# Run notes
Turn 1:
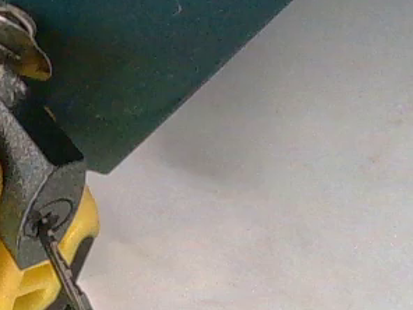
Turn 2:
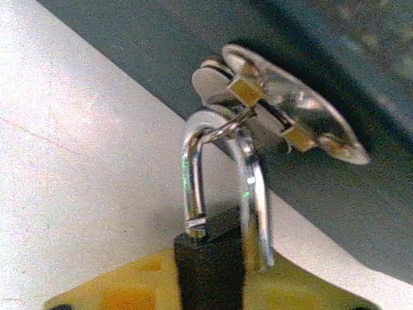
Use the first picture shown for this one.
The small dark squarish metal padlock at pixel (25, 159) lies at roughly 3.7in from the camera.
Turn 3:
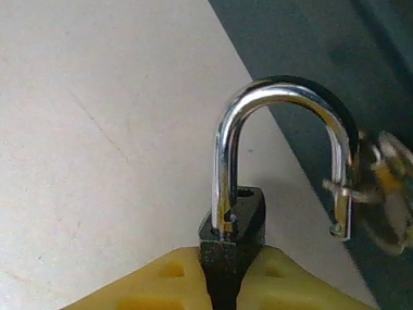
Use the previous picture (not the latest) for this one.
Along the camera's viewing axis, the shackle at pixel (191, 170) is 3.1in out.
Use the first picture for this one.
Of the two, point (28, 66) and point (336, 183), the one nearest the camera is point (28, 66).
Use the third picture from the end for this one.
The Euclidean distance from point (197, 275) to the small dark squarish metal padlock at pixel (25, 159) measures 6.0in.
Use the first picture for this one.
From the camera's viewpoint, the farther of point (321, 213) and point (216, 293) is point (216, 293).
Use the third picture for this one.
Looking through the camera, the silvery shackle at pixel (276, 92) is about 2.9in away.
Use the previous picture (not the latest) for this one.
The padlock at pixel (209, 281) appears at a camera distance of 3.1in.
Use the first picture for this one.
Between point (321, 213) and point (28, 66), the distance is 4.0in.
